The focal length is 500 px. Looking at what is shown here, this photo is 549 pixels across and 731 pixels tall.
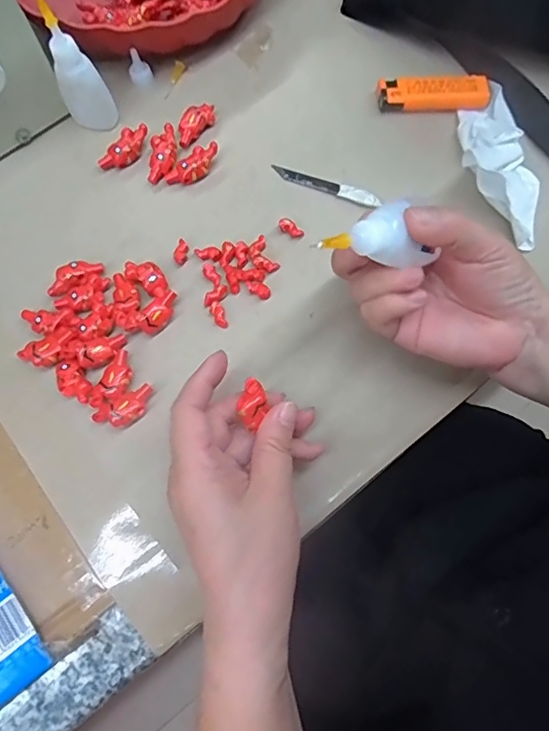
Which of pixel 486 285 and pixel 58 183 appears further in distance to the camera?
pixel 58 183

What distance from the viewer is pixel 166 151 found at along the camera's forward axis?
1.165 feet

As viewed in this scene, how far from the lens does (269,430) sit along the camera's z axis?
0.258 metres

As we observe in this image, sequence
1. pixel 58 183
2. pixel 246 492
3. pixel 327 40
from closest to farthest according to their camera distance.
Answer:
pixel 246 492 < pixel 58 183 < pixel 327 40

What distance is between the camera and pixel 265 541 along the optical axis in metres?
0.232

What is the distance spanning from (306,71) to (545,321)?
0.880 ft

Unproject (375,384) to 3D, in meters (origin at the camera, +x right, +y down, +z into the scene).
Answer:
(0.064, 0.012, 0.317)

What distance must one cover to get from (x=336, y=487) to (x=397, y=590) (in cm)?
8.2

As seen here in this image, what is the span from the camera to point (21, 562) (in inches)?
11.35

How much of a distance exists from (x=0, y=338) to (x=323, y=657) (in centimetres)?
28.8

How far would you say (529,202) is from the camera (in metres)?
0.331

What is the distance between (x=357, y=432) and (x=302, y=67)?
0.289 m

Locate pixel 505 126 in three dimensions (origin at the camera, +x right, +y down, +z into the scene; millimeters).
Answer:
(163, -169, 352)

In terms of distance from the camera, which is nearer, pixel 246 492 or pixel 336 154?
pixel 246 492

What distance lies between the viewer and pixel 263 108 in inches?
15.15

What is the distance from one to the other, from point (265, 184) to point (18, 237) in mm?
178

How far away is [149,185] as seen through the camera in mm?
361

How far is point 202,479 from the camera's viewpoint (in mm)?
232

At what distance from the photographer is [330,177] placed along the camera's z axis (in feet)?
1.174

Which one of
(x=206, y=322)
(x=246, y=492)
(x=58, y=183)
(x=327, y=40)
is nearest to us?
(x=246, y=492)

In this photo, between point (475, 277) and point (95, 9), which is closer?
point (475, 277)

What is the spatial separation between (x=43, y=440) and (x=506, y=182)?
13.28 inches

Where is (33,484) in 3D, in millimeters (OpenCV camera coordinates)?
(-146, 72, 302)
